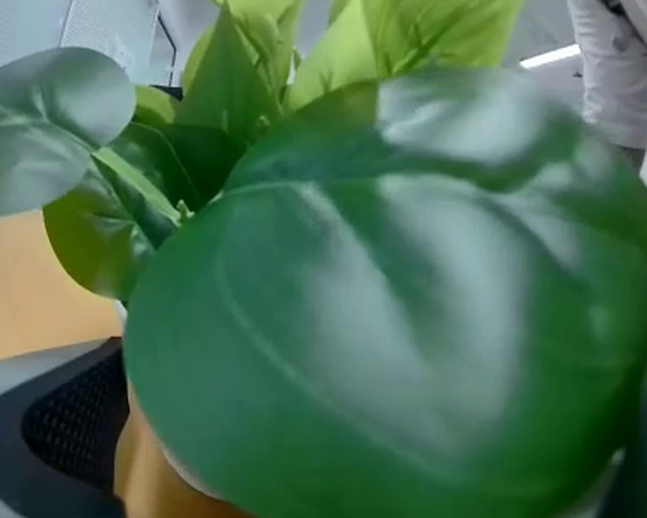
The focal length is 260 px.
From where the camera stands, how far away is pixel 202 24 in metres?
2.195

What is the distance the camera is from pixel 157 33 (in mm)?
1530

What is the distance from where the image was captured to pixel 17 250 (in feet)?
0.677

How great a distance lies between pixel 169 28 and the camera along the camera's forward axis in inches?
65.02
